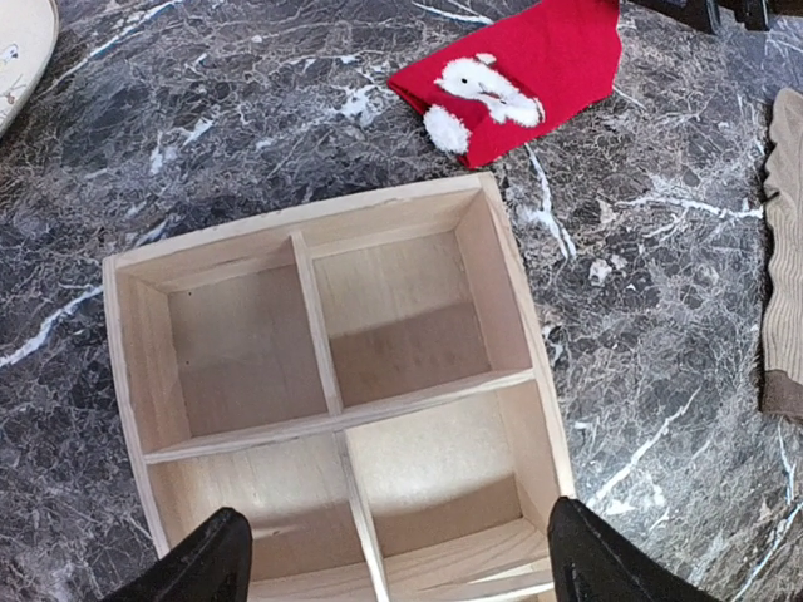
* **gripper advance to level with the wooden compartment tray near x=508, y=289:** 3.3 inches
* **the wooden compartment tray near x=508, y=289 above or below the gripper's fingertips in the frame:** Above
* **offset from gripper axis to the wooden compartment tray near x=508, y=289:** Right 1.7 inches, up 1.0 inches
